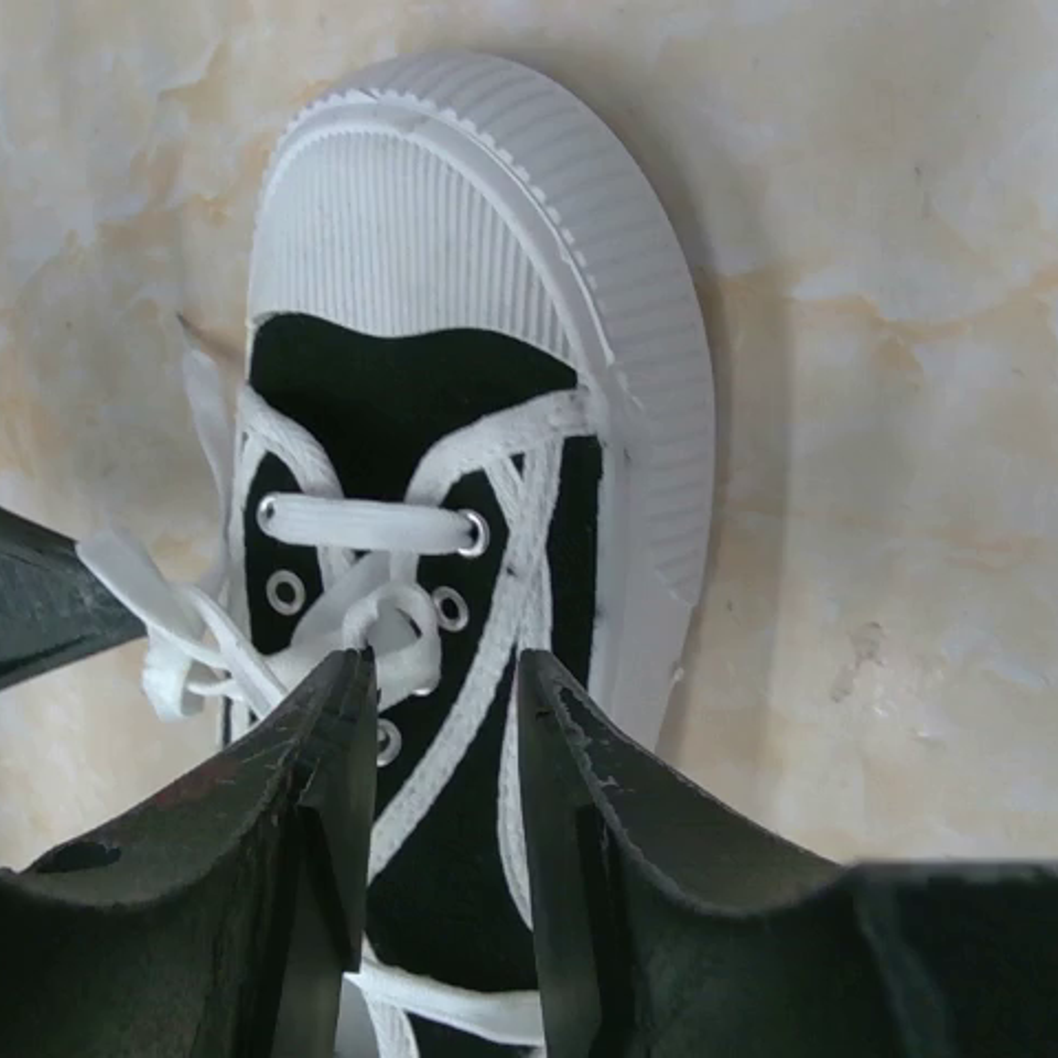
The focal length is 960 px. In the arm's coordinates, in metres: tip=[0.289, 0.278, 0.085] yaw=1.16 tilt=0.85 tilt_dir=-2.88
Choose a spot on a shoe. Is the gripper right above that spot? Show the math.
Shoe: pixel (468, 472)
Going straight down, the gripper lands at: (525, 623)
Error right in the image ~ -0.012 m
Error up in the image ~ 0.026 m
Image right, in the arm's axes = (cos(yaw), sin(yaw)) = (cos(1.16), sin(1.16)) = (0.399, 0.917)
Image up, in the arm's axes = (-sin(yaw), cos(yaw)) = (-0.917, 0.399)
Move = error right * image right + error up * image up = -0.012 * (0.399, 0.917) + 0.026 * (-0.917, 0.399) = (-0.029, -0.001) m
New position = tip + move = (0.289, 0.278) + (-0.029, -0.001) = (0.260, 0.277) m
Length of the move = sqrt((-0.029)**2 + (-0.001)**2) = 0.029 m
Lined up (within 0.02 m)? 0.029 >= 0.02, so no
